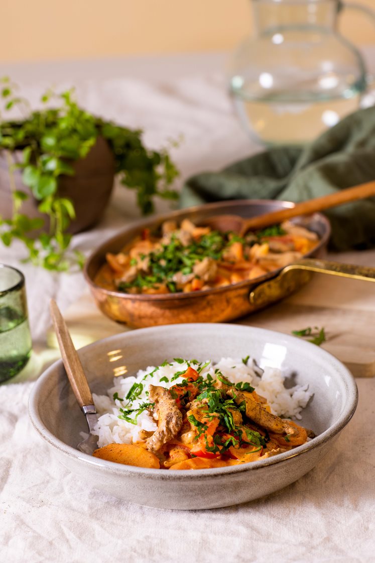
Q1. Okay, the rim of ceramic bowl at 210,471 versus the surface at 150,133: which one's closer to the camera?
(1) the surface at 150,133
(2) the rim of ceramic bowl at 210,471
A1. 2

Q2. Quick one: depth of the white rice?
(1) 0.800 meters
(2) 1.680 meters
A2. 1

Q3. How far away from the viewer does the sauce with vegetables in pan sit?
(1) 1.365 meters
(2) 0.953 meters
(3) 0.464 meters
(4) 0.665 meters
A3. 2

Q4. Depth of the water in pitcher at 292,116 from the viewer?
(1) 2.320 meters
(2) 7.409 meters
(3) 4.146 meters
(4) 1.298 meters
A4. 4

Q5. If I'm looking through this camera, how far away is the surface at 20,324?
(1) 0.458 meters
(2) 0.877 meters
A5. 2

Q6. Relative to the camera, is the surface at 25,164 nearer than the surface at 359,478?
(1) Yes
(2) No
A6. 2

